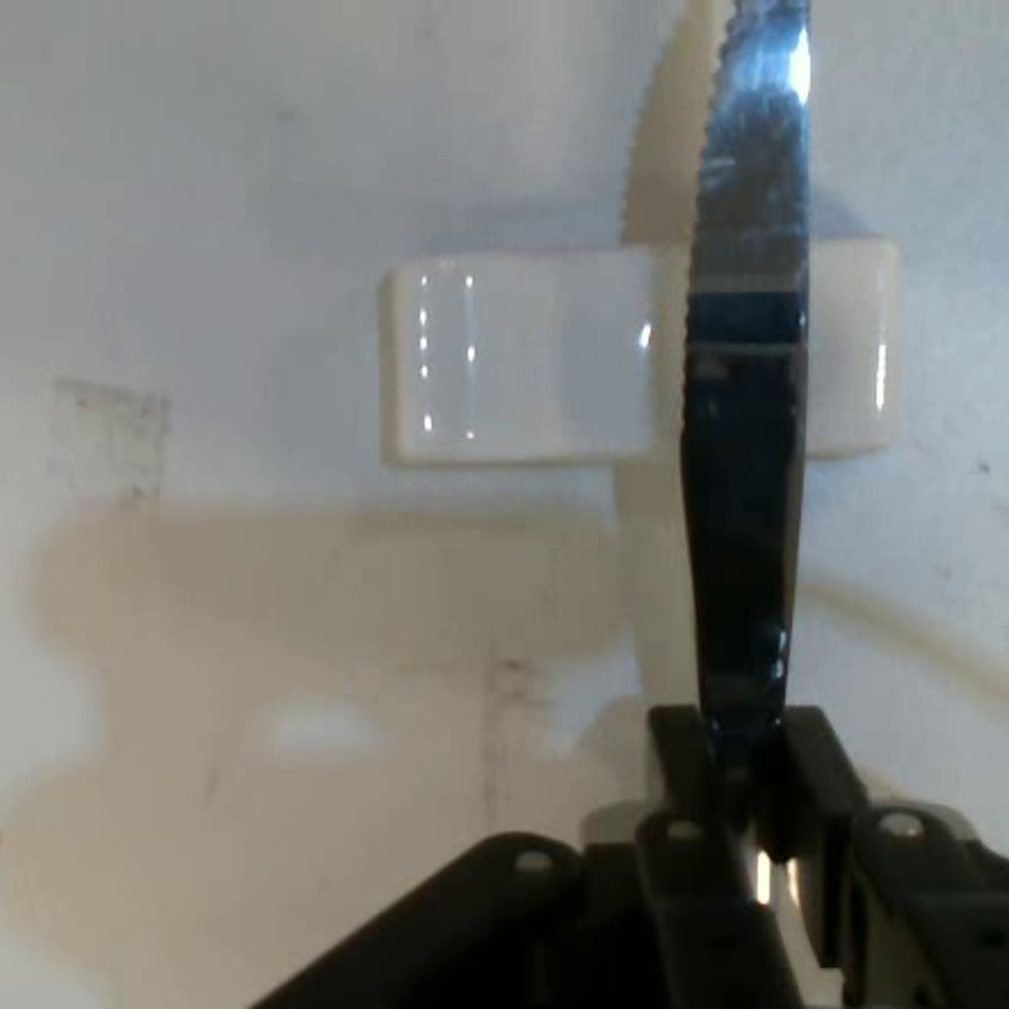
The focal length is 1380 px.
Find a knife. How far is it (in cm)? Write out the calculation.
Location: (747, 455)
Edges: (682, 405), (806, 411)
Size in the image = sqrt((806 - 682)^2 + (411 - 405)^2) = 124 px
Physical size: about 1.4 cm
Distance from the camera = focal length * physical size / size in the image = 1380 * 1.4 / 124 = 15.6 cm
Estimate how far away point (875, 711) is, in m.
0.22
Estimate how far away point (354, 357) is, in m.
0.22
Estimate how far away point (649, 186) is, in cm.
21.4
